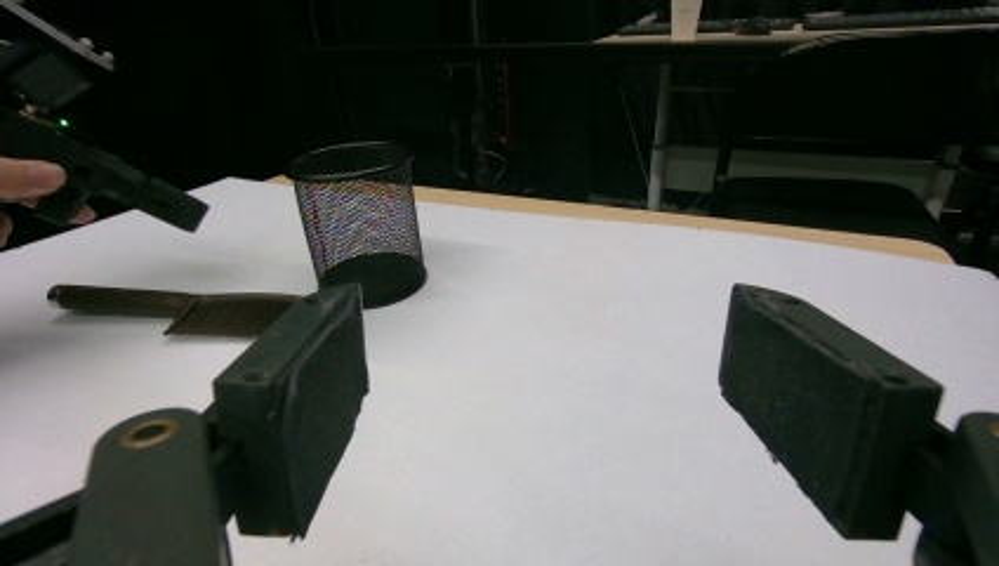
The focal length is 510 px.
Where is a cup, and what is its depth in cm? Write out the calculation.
Position in the image: (361, 222)
Endpoints: (305, 233), (415, 218)
Size in pixels = sqrt((415 - 305)**2 + (233 - 218)**2) = 111 px
Actual size ~ 7.4 cm
Distance = focal length * actual size / size in pixels = 510 * 7.4 / 111 = 34.0 cm
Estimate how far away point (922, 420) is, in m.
0.065
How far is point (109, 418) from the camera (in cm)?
27.6
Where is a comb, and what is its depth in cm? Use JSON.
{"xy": [175, 310], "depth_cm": 36.1}
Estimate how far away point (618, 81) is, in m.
1.967
